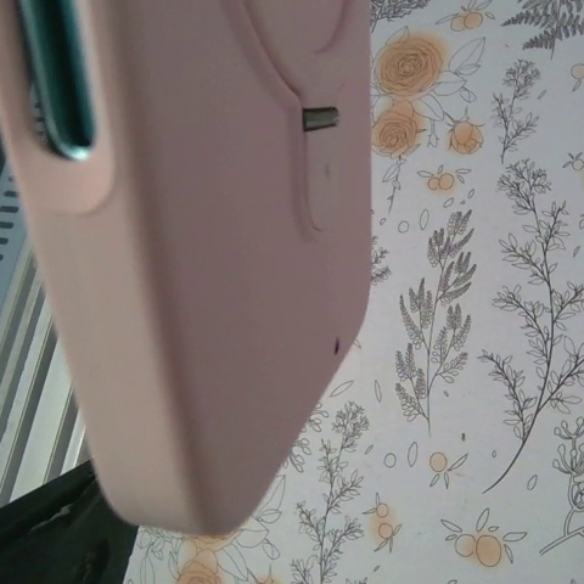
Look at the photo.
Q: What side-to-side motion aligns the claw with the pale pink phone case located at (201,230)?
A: 1.6 centimeters to the left
